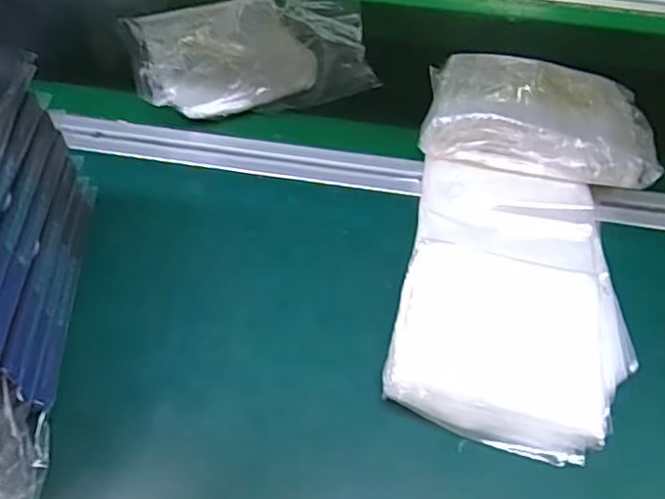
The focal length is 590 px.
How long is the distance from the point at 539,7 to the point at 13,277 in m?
0.608

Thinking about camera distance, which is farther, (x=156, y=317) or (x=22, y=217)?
(x=156, y=317)

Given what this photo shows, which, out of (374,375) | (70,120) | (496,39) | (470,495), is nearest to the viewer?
(470,495)

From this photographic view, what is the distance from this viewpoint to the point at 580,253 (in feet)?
1.336

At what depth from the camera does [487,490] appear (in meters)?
0.318

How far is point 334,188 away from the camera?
46.8cm

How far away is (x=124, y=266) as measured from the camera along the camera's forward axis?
408 millimetres

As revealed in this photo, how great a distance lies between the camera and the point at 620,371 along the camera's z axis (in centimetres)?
35.3

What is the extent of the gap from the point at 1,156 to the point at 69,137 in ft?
0.281

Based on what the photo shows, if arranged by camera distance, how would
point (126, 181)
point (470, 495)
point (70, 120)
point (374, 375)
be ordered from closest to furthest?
1. point (470, 495)
2. point (374, 375)
3. point (70, 120)
4. point (126, 181)

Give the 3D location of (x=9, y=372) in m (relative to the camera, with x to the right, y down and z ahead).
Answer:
(-0.169, 0.064, 0.314)

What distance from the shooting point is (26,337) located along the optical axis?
33.2cm

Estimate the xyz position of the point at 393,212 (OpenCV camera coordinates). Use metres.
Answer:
(0.046, -0.028, 0.440)

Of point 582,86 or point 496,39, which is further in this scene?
point 496,39

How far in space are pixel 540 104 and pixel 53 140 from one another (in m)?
0.355

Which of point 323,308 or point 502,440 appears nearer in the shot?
point 502,440

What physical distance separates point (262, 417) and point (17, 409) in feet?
0.427

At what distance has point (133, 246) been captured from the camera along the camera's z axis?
0.420 meters

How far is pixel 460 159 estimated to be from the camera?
0.462m

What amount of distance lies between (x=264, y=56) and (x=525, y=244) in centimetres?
28.1

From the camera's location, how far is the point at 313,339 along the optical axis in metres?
0.377

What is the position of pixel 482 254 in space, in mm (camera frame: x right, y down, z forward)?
(106, 3, 408)

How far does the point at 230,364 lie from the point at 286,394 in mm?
40
